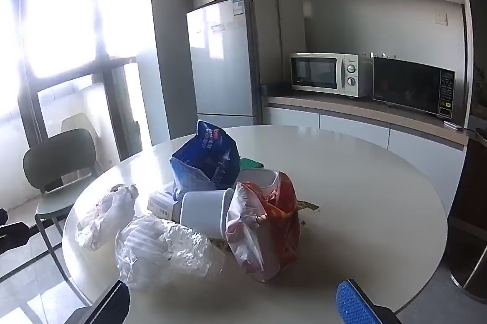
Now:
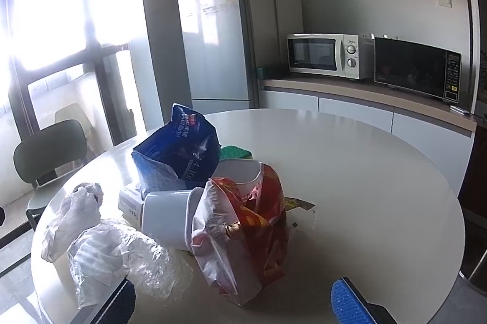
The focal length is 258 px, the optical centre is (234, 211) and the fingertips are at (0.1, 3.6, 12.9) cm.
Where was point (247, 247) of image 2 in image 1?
[272, 233]
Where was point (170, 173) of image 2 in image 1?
[203, 176]
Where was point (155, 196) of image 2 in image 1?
[193, 194]
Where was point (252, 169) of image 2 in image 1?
[268, 176]
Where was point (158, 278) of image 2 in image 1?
[198, 259]
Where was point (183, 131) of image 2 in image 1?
[207, 143]
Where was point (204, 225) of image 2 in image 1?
[239, 215]
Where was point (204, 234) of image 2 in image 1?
[238, 223]
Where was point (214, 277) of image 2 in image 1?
[244, 257]
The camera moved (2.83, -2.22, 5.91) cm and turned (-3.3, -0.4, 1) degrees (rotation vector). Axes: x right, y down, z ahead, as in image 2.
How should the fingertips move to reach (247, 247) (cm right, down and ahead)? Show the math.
Match in image 1: (272, 233)
Lens distortion: small
Without the rotation = (272, 233) rotated by (3.3, 0.4, -1) degrees = (274, 217)
Parallax in y = 217 - 247 = -30 px
Pixels from centre = 217 - 211 = 6 px
Depth = (focal length * move down - pixels from centre * move ahead) / parallax = (258 * (-2.22) - 6 * 5.91) / (-30) = (-572.76 - 35.46) / (-30) = -608.22 / (-30) = 20.3 cm
Right of the camera = (x - centre x) * depth / focal length = (247 - 234) * 20.3 / 258 = 1.0 cm
Down from the camera = (y - centre y) * depth / focal length = (247 - 211) * 20.3 / 258 = 2.8 cm
From the fingertips = (right, down, depth) - fingertips = (1.0, 2.8, 20.3) - (0.1, 3.6, 12.9) = (0.9, -0.8, 7.4) cm
Is that point where the fingertips would close? no
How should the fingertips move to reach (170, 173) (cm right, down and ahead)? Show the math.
Match in image 1: (203, 176)
Lens distortion: small
Without the rotation = (203, 176) rotated by (3.3, 0.4, -1) degrees = (204, 161)
Parallax in x = 204 - 170 = 34 px
Pixels from centre = 204 - 234 = -30 px
Depth = (focal length * move right - pixels from centre * move ahead) / parallax = (258 * 2.83 - (-30) * 5.91) / 34 = (730.14 - (-177.3)) / 34 = 907.44 / 34 = 26.7 cm
Right of the camera ≈ -6.9 cm
Down from the camera ≈ -4.1 cm
From the fingertips = (right, down, depth) - fingertips = (-6.9, -4.1, 26.7) - (0.1, 3.6, 12.9) = (-7.0, -7.7, 13.8) cm
Is that point where the fingertips would close? no
